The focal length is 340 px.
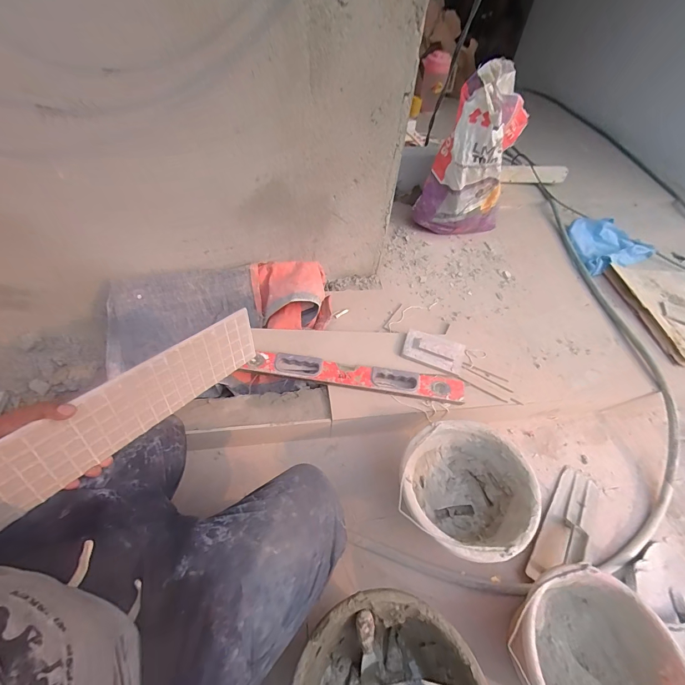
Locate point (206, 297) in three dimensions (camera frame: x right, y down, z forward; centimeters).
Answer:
(-37.9, -12.5, 95.3)

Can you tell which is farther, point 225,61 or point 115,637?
point 225,61

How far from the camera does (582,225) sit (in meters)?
1.288

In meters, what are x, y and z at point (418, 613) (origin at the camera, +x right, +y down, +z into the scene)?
(0.112, 0.402, 0.506)

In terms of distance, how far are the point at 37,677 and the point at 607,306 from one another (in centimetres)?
135.7

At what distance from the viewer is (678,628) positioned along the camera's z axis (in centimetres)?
61.7

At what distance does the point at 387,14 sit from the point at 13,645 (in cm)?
94.1

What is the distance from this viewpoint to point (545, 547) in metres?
0.702

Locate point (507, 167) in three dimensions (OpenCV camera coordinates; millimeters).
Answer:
(695, -737, 1441)

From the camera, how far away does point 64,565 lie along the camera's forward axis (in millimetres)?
405

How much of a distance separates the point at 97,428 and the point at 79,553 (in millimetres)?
161

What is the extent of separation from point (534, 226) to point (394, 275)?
2.100 ft

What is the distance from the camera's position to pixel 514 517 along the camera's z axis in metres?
0.639

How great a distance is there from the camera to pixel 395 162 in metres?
0.817

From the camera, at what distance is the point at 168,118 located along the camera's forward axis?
698mm

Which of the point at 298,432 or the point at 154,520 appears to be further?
the point at 298,432

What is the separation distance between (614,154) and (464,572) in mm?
2075

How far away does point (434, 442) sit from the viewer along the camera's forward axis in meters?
0.734

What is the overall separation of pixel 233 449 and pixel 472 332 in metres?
0.687

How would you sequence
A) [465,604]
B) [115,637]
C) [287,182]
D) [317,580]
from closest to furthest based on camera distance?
[115,637]
[317,580]
[465,604]
[287,182]

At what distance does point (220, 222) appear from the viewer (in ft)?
2.913

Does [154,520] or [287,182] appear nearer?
[154,520]

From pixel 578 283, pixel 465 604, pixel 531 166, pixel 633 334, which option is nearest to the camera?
pixel 465 604
